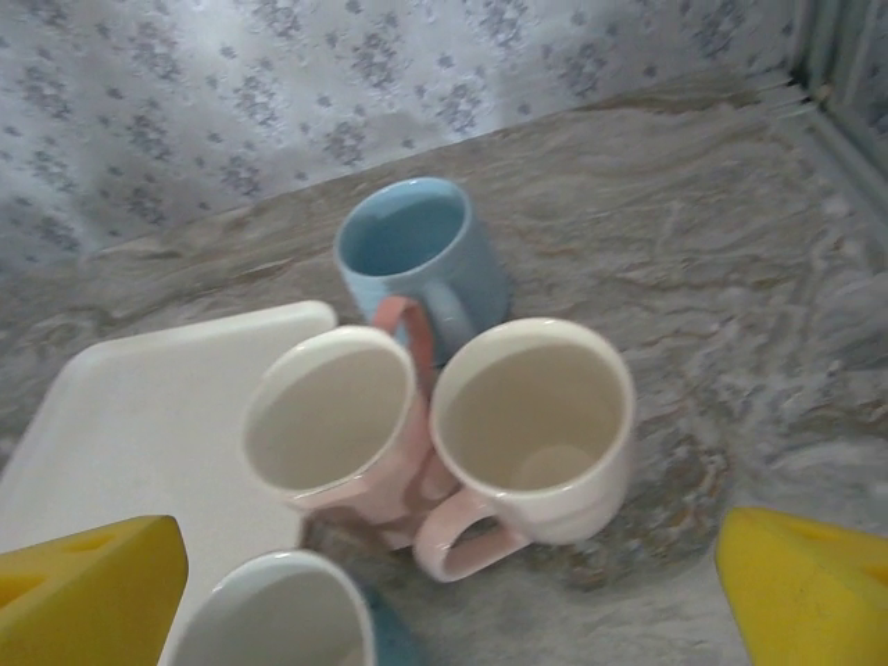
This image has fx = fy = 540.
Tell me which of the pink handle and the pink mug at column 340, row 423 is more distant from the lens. pink mug
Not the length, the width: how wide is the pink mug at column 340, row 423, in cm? 8.1
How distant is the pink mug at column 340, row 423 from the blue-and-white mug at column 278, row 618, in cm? 9.1
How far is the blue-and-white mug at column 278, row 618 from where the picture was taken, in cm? 22.5
